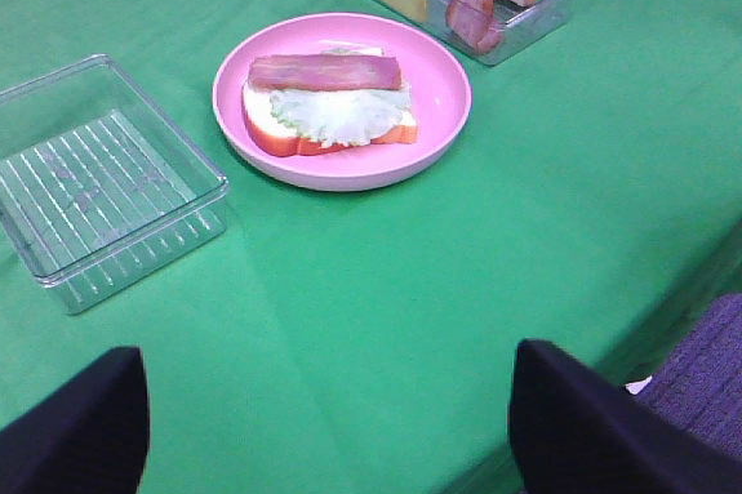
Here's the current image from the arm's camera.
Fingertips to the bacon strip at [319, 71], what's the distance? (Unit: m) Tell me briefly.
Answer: Measured at the fingertips, my distance to the bacon strip at [319, 71] is 0.443 meters.
